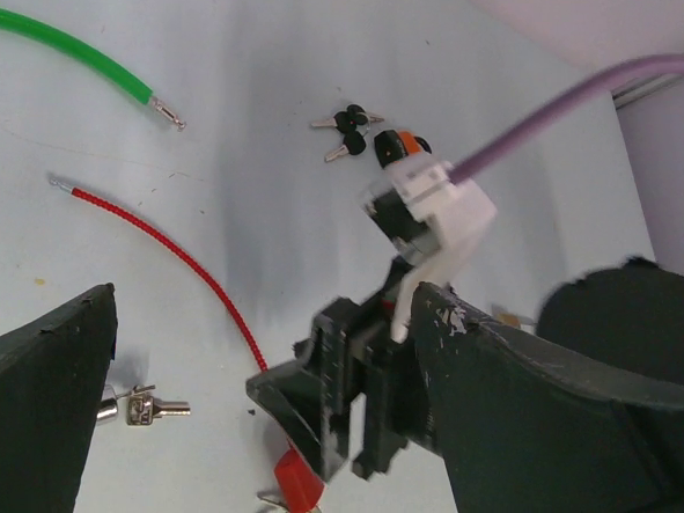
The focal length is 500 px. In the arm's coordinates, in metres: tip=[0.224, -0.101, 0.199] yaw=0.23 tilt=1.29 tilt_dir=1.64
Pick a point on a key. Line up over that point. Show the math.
Key: pixel (355, 145)
Where the gripper would land: (114, 369)
Error right in the picture ≈ 0.200 m
Error up in the picture ≈ 0.216 m
Picture right, in the arm's axes = (cos(yaw), sin(yaw)) = (cos(0.23), sin(0.23)) = (0.974, 0.228)
Picture up, in the arm's axes = (-sin(yaw), cos(yaw)) = (-0.228, 0.974)
Move = error right · picture right + error up · picture up = 0.200 · (0.974, 0.228) + 0.216 · (-0.228, 0.974) = (0.146, 0.256) m
New position = tip + move = (0.224, -0.101) + (0.146, 0.256) = (0.370, 0.155) m
Distance to move = √(0.146² + 0.256²) = 0.295 m
Lined up already (within 0.02 m)? 0.295 ≥ 0.02, so no
